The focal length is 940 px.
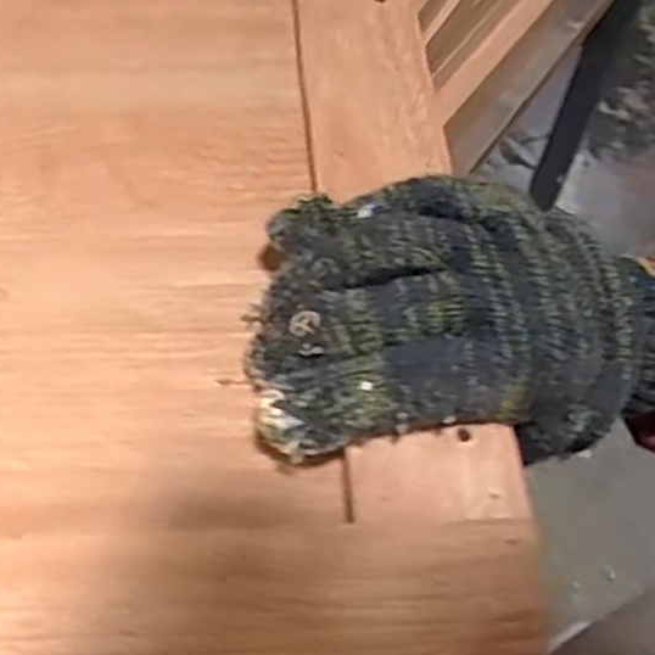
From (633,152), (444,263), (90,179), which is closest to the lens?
(444,263)

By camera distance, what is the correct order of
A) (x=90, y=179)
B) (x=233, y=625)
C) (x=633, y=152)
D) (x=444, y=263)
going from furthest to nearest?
1. (x=633, y=152)
2. (x=90, y=179)
3. (x=444, y=263)
4. (x=233, y=625)

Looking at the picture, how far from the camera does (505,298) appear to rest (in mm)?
290

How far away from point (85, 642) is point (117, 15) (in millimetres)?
271

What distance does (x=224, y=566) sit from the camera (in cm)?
26.6

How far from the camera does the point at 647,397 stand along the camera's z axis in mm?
343

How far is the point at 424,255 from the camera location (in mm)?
296

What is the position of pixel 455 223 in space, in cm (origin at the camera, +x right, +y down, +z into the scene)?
(4.1, -3.3, 30.2)

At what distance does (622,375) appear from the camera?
1.020 feet

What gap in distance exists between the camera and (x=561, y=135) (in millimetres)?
1154

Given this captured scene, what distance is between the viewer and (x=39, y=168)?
35.5 cm

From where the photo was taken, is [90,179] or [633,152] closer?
[90,179]

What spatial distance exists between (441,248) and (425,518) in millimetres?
82

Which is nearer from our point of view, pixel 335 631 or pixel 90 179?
pixel 335 631

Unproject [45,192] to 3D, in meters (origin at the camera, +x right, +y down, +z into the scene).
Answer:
(-0.108, -0.051, 0.350)

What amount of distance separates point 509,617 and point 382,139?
178mm

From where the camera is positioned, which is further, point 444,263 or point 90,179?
point 90,179

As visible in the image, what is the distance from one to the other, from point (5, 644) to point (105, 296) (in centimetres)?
12.2

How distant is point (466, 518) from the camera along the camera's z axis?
280mm

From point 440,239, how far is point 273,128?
0.356ft

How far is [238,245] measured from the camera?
34.1cm

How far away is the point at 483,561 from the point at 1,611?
5.28 inches

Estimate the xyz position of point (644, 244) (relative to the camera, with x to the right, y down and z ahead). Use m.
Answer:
(0.540, -0.145, 1.658)
